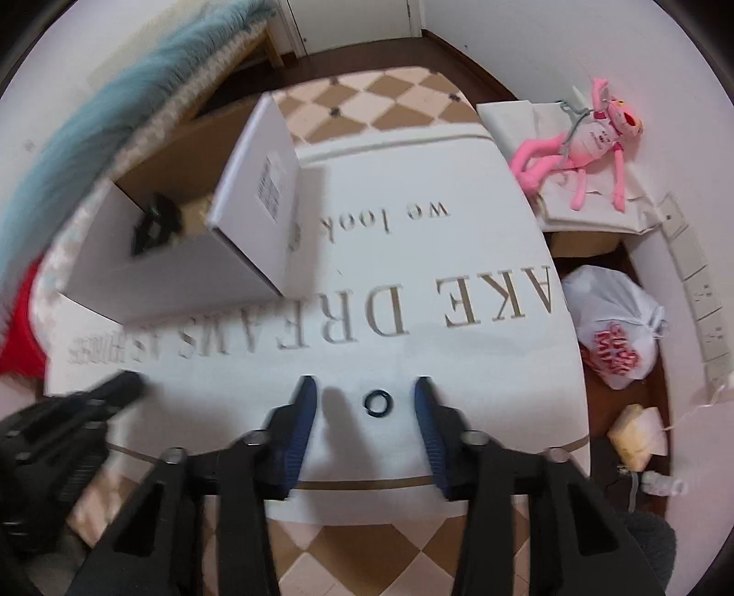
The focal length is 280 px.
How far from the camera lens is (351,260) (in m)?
0.162

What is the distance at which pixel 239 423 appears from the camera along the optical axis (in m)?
0.138

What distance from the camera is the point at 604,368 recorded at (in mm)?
382

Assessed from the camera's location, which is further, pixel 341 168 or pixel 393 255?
pixel 341 168

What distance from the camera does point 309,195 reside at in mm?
187

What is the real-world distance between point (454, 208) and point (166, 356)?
0.716ft

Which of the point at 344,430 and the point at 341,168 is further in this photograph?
the point at 341,168

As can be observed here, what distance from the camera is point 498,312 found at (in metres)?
0.137

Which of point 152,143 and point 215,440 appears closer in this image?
point 215,440

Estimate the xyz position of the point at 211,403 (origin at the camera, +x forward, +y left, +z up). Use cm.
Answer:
(14.5, 9.2, -5.4)

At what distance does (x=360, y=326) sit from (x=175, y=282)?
0.105 metres

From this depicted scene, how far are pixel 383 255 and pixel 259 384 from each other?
101 millimetres

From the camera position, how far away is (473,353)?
0.132m

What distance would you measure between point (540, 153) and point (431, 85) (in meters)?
0.410

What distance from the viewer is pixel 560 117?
1.574ft

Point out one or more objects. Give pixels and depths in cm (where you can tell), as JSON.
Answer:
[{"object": "pink plush toy", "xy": [592, 138]}, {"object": "black ring", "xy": [377, 404]}, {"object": "white plastic bag", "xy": [614, 321]}, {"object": "box", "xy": [256, 197], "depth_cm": 12.7}]

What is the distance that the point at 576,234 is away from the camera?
44.0 centimetres

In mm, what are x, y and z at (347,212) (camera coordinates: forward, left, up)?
(175, 12, 65)
